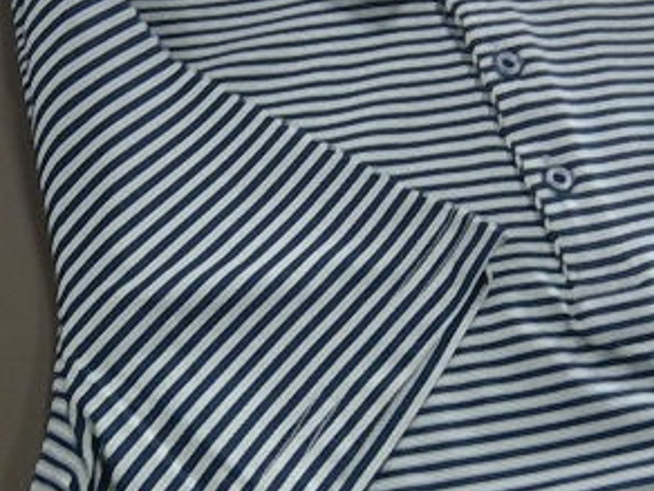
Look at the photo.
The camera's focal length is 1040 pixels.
> Work out whether the surface at 596,3 or the surface at 41,418 is the more distant one. Answer in JSON.
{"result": "surface at 596,3"}
> So how far away from us is the surface at 323,328 in this picture, in inches? A rough figure will do. Answer in JSON.
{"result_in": 14}
> Give me the depth of the surface at 576,171. In inches, please. A rough figure will do. Answer in JSON.
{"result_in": 15}
> What's the depth to the surface at 299,386, in inches? A rough figure will do. Answer in JSON.
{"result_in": 13}
> Please tell me the depth of the surface at 650,388 as seen from the camera. In inches, please. A rough figure will do. Answer in JSON.
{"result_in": 14}
> What's the depth of the surface at 95,135 in this frame, in inches? A rough figure will do. Answer in JSON.
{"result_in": 14}
